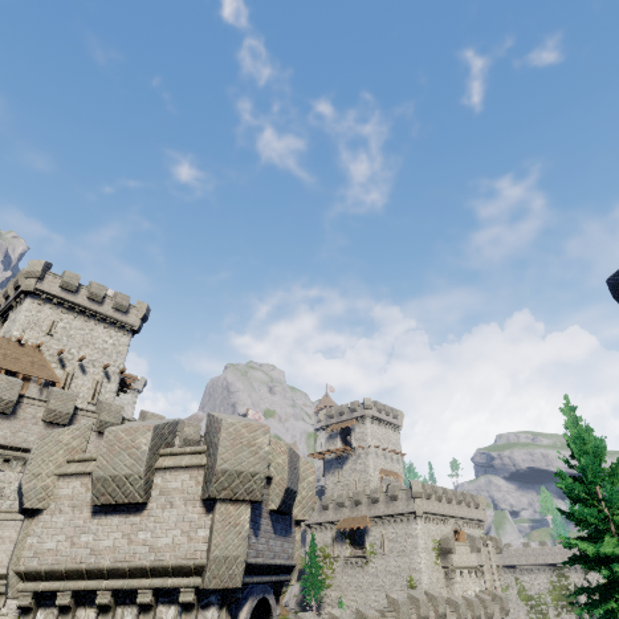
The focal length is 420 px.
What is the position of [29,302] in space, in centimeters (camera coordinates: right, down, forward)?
(-2484, -65, 4013)

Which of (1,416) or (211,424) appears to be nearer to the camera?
(211,424)

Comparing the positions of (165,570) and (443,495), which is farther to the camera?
(443,495)

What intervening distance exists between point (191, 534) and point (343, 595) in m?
57.5

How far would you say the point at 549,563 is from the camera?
7028cm

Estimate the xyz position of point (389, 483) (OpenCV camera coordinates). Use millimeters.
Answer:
(13371, 28417, 69844)

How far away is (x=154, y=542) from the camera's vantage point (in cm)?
1043

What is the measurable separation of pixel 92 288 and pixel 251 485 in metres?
39.0

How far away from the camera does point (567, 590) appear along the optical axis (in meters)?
67.5

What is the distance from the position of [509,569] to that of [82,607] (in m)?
85.2

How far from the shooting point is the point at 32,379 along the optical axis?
3617 cm

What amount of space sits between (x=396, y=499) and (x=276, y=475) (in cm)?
4953

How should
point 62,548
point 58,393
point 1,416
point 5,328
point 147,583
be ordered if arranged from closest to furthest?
point 147,583, point 62,548, point 1,416, point 58,393, point 5,328

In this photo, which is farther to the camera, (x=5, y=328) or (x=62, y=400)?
(x=5, y=328)

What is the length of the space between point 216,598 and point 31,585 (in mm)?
4438

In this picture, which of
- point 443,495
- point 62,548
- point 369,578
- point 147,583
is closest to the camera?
point 147,583

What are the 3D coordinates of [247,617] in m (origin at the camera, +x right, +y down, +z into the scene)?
(-1.46, 7.51, 10.83)

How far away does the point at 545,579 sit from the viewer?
7032cm

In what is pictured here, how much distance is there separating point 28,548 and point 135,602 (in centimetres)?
307

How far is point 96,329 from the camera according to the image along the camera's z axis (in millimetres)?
43609

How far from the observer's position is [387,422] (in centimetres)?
7528

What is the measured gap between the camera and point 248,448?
1100 centimetres

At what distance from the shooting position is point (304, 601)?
60.3 m
